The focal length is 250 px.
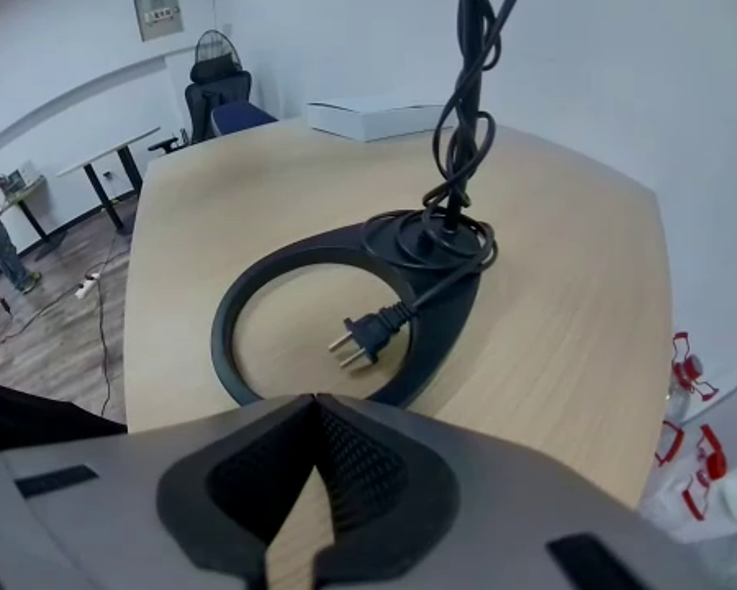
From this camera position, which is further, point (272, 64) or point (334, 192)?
point (272, 64)

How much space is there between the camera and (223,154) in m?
0.445

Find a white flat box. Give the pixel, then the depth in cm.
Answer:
[374,118], 42.5 cm

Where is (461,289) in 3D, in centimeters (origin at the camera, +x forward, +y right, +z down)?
(16.0, 6.0, -0.3)

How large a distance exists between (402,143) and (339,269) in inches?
15.26

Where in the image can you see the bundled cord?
(461,90)

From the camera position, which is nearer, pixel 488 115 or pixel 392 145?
pixel 488 115

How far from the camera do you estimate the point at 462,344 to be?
15.6cm

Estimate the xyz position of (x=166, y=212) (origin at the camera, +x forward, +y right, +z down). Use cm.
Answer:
(26.7, -28.6, -11.8)

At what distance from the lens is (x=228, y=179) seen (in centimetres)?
33.5

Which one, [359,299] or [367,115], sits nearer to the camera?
[359,299]

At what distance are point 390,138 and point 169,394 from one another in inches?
21.92

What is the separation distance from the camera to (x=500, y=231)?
0.243 metres

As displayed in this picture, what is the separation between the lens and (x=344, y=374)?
140 mm

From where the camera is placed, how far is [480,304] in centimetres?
17.9

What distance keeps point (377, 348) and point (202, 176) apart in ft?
1.474

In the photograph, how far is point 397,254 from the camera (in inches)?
7.06

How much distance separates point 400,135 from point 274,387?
0.558m

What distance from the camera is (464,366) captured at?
0.479 feet

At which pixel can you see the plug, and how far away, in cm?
(359, 343), 13.7 cm
